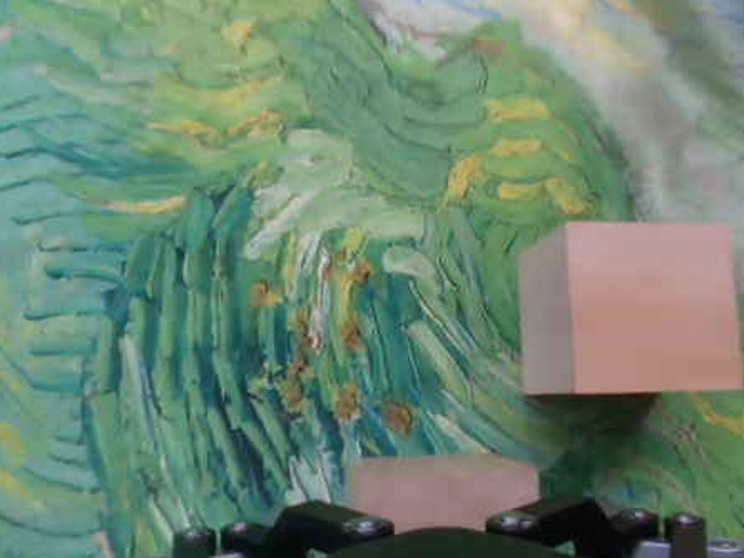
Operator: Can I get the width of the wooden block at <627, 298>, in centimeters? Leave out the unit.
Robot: 7.9
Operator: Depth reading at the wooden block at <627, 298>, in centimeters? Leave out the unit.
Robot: 25.3
